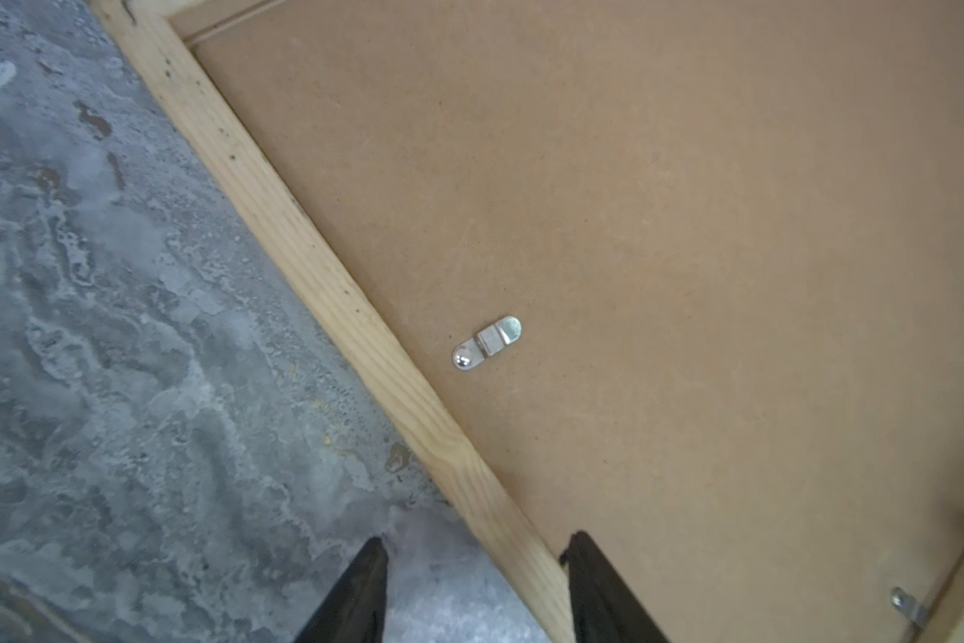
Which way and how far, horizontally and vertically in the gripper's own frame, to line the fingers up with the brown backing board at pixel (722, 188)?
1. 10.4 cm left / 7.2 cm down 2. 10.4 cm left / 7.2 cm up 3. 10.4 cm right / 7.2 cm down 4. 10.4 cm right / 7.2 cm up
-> 4
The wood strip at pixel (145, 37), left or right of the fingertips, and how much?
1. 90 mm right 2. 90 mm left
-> 2
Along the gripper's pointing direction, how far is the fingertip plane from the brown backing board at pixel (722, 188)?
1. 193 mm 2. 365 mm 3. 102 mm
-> 3
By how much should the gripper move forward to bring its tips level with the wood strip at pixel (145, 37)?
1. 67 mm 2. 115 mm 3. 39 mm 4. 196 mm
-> 1
